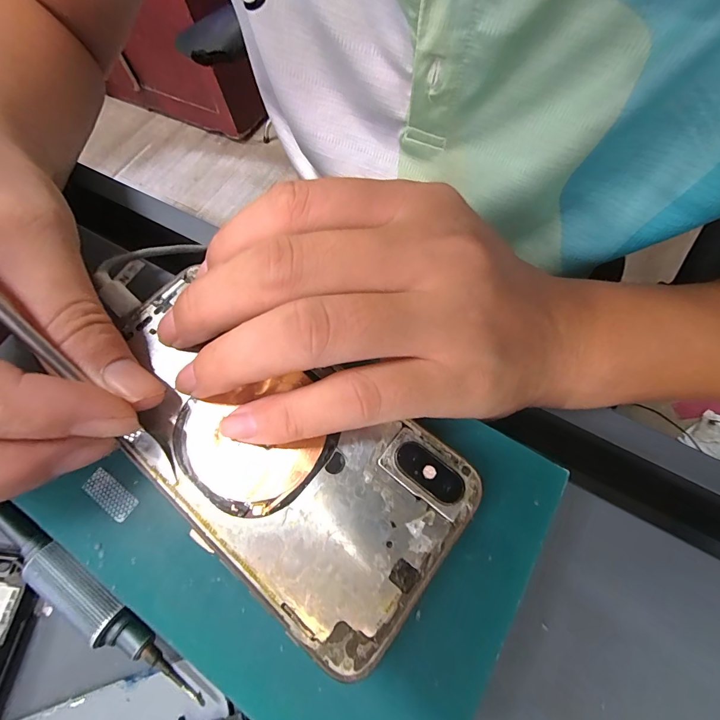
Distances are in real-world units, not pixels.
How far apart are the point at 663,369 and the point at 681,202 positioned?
0.311 feet

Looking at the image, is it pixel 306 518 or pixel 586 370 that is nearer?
pixel 306 518

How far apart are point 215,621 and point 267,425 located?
5.9 cm

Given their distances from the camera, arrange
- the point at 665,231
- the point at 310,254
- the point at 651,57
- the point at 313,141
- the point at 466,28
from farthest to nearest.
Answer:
1. the point at 313,141
2. the point at 665,231
3. the point at 466,28
4. the point at 651,57
5. the point at 310,254

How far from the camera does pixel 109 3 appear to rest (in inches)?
9.56

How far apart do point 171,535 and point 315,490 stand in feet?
0.162

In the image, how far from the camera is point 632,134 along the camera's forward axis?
0.576ft

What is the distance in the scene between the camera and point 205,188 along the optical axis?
1166mm

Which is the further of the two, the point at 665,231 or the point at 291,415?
the point at 665,231

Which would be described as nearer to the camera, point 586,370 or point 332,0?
point 586,370

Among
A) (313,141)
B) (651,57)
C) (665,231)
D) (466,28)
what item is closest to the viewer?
(651,57)

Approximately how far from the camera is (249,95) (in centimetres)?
116.7

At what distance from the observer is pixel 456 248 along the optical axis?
10.7 cm

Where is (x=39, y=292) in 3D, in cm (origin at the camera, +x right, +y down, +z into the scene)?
(-9.6, -2.0, 10.7)

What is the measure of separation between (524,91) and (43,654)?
1.018 ft

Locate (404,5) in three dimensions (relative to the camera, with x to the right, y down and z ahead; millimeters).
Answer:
(21, -172, 173)

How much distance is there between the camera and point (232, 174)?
118.9cm

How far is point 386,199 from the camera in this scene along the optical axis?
115mm

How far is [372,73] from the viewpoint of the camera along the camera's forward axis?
210mm

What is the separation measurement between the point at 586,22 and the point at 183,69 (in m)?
1.340

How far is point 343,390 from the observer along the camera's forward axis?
4.05 inches

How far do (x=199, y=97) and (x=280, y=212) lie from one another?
1373 millimetres

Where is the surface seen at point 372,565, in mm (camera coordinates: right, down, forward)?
(4, 59, 103)
